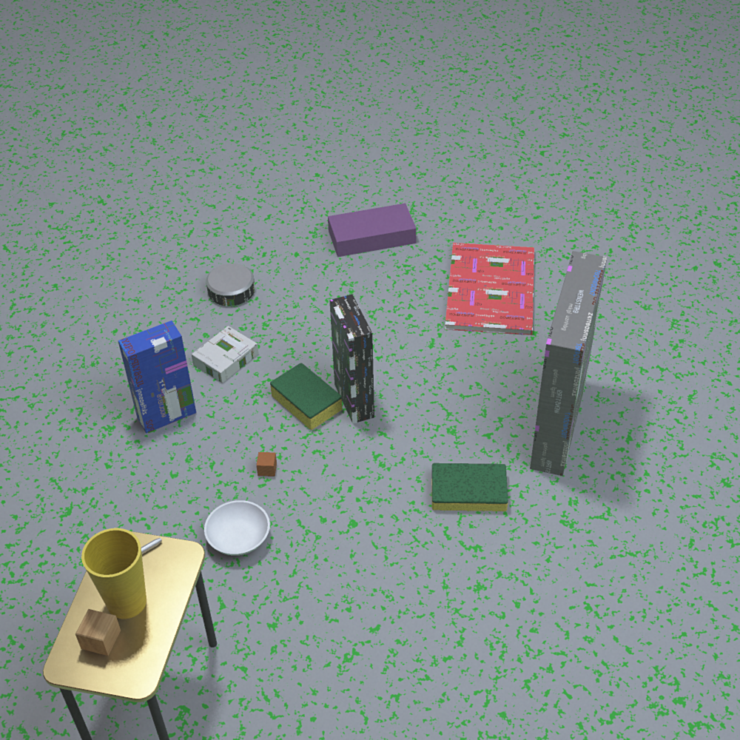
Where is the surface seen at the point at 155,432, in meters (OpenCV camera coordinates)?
(-0.343, 0.100, 1.839)

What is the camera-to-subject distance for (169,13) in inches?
108.53

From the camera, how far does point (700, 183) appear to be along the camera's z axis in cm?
226.1

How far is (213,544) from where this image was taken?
5.454 ft

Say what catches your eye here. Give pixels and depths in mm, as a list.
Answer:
- block [98,632]: 1309 mm
- book [490,289]: 2039 mm

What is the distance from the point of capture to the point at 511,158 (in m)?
2.328

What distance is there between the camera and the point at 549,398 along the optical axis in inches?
64.92

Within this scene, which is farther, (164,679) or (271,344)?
(271,344)

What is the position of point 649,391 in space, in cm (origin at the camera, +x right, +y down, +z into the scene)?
(45.8, 3.6, 188.0)

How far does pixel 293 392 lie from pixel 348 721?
0.560 meters

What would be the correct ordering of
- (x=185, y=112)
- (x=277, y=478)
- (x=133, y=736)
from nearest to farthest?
(x=133, y=736) < (x=277, y=478) < (x=185, y=112)

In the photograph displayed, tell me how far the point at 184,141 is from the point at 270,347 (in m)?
0.645

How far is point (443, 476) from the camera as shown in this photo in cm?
173.4

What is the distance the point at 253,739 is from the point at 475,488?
1.613ft

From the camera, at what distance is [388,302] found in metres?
2.040

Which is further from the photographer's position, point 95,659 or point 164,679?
point 164,679

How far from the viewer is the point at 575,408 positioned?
5.572ft

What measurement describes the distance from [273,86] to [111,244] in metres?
0.598
